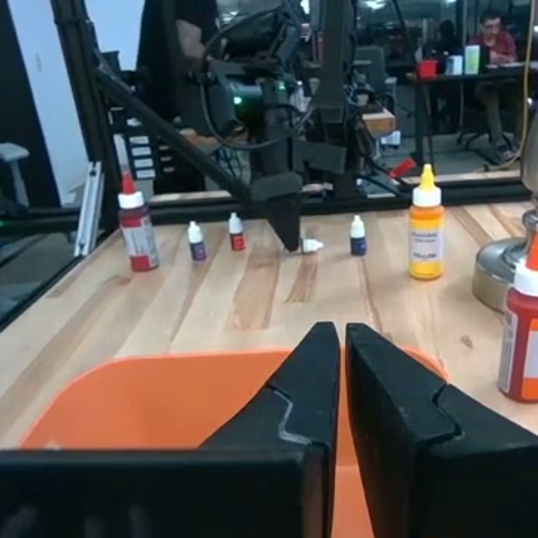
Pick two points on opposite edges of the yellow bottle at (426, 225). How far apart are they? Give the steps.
Real size ~ 11.8 cm
Endpoints: (425, 278), (428, 165)
Size in pixels = sqrt((428 - 425)**2 + (278 - 165)**2) = 113 px
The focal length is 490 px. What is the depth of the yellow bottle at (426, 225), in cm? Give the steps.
Depth = focal length * real size / size in pixels = 490 * 11.8 / 113 = 51.2 cm
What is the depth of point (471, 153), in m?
3.720
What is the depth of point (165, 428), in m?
0.287
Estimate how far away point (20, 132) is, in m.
2.343
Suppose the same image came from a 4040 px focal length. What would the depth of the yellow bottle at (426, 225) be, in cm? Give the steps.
Depth = focal length * real size / size in pixels = 4040 * 11.8 / 113 = 421.9 cm
